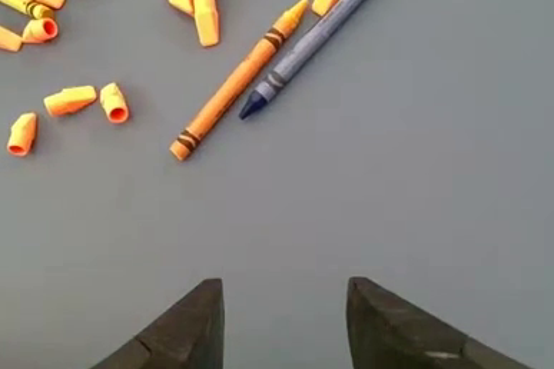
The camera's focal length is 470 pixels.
To pass between the orange crayon at (x=279, y=33) and the yellow crayon at (x=22, y=5) without going around either, which side of the yellow crayon at (x=22, y=5) should the fingers skim past, left or right?
a: left
b: right
Answer:
b
Someone directly behind the camera, looking where it looks, wants to face the yellow crayon at (x=22, y=5). Should they turn right or left?
a: left
b: right
Answer:
a
